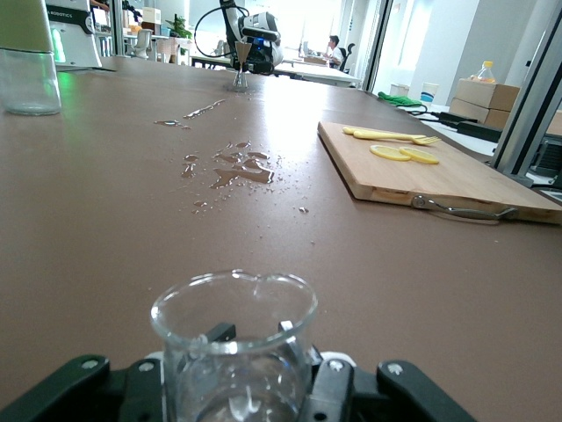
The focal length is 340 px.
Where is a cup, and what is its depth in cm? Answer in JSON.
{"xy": [248, 374], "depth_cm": 11.2}
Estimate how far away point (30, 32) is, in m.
0.443
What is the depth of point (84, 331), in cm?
15.9
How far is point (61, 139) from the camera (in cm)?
40.4
